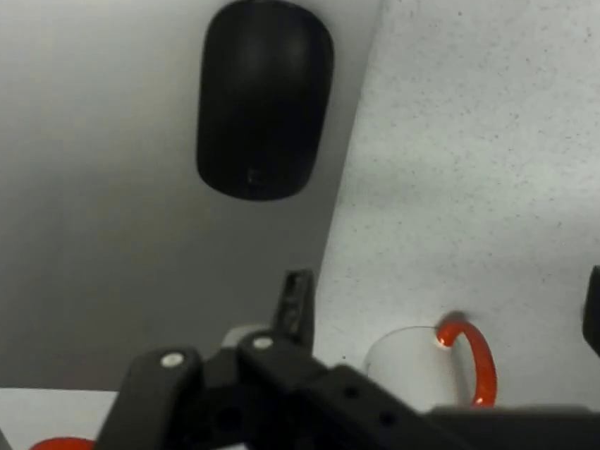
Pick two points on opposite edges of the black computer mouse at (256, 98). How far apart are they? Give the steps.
Physical span ≈ 6.2 cm
Edges: (200, 93), (326, 106)
Span in pixels = √((326 - 200)² + (106 - 93)²) = 127 px
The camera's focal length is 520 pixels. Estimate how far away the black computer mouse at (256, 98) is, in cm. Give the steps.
Distance from the camera = focal length × physical span / span in pixels = 520 × 6.2 / 127 = 25.4 cm
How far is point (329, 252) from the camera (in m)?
0.370
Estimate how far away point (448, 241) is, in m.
0.372
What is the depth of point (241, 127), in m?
0.260
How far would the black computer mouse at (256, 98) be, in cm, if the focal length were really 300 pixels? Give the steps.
Distance from the camera = focal length × physical span / span in pixels = 300 × 6.2 / 127 = 14.6 cm
